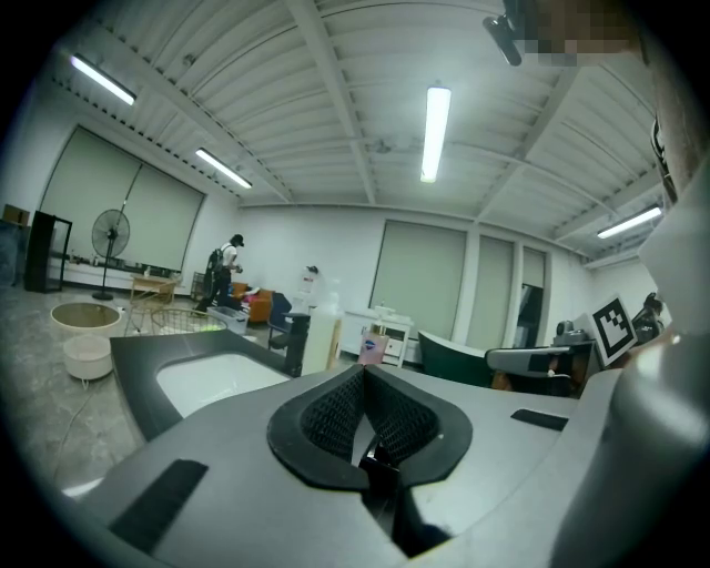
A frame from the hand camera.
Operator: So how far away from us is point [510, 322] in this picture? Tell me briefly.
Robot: Estimated at 2.45 m.
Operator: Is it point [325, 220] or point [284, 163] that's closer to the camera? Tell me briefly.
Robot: It looks like point [284, 163] is nearer.
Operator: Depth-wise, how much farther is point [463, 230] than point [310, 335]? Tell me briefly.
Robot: Roughly 2.46 m.
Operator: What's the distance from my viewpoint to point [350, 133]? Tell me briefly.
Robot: Estimated at 1.52 m.
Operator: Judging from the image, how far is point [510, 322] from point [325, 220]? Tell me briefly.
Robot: Estimated: 4.17 m.
